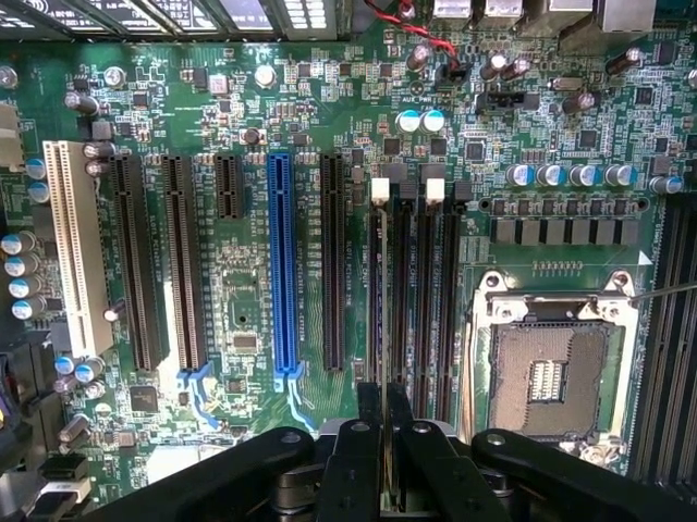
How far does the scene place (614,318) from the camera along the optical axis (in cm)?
18.2

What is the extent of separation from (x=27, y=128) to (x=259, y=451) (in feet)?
0.534

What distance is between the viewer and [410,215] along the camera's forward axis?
0.567 ft

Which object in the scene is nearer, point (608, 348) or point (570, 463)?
point (570, 463)

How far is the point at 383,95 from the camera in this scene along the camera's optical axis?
16.8cm

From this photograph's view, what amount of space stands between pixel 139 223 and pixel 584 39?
0.182 metres

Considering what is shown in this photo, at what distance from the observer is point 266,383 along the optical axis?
193 mm

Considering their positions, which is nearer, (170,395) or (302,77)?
(302,77)

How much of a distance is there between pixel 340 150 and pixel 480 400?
0.127 metres

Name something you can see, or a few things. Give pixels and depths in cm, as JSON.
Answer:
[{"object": "ram", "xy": [381, 315], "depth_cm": 18.1}, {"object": "motherboard", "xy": [252, 295], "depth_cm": 18.5}]

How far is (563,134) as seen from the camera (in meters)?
0.172

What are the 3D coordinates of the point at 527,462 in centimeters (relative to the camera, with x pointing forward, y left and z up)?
(9.1, -3.8, -4.2)

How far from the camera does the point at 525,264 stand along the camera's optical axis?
18.3 cm

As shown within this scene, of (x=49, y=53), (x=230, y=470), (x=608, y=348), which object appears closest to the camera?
(x=230, y=470)

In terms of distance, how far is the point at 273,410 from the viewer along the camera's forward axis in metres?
0.196

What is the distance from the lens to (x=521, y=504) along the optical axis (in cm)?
9.3

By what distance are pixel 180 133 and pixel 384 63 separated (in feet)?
0.281

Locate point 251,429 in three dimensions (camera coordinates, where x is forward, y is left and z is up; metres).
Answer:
(0.198, 0.045, -0.076)
